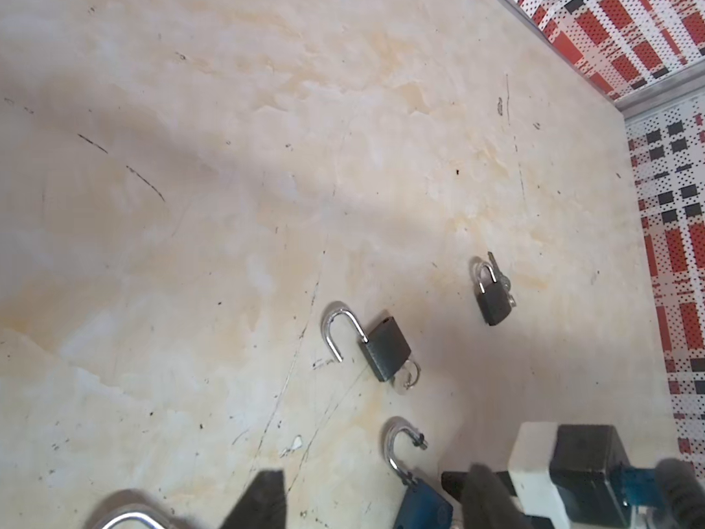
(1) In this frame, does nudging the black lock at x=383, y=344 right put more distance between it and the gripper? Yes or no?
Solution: yes
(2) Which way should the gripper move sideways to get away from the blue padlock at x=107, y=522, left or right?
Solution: right
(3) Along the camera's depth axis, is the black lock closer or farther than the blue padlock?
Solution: farther
